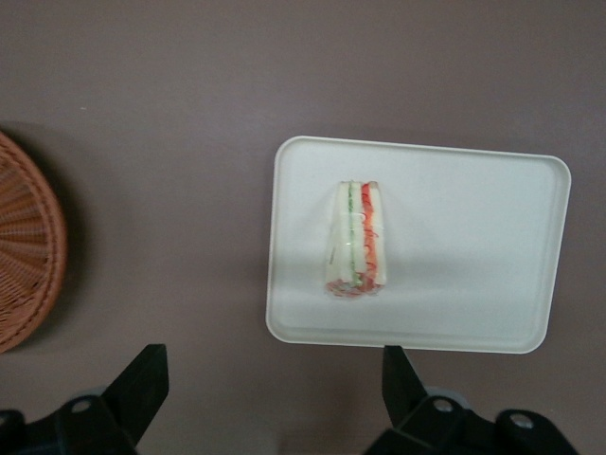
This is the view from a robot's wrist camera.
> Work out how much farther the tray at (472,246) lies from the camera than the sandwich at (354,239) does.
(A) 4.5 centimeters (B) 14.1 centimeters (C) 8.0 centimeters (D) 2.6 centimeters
C
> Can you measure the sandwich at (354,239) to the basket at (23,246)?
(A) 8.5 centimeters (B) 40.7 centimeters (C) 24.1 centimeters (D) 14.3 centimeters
B
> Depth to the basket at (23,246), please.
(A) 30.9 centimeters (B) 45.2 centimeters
B
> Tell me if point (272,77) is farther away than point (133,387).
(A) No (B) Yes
B
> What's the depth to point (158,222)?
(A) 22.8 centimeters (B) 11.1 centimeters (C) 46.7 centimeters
C
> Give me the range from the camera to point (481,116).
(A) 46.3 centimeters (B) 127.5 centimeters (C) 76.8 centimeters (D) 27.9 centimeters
A
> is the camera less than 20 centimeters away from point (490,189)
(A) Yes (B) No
B
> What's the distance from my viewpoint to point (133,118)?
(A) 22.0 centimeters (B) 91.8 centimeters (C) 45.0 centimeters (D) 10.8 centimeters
C
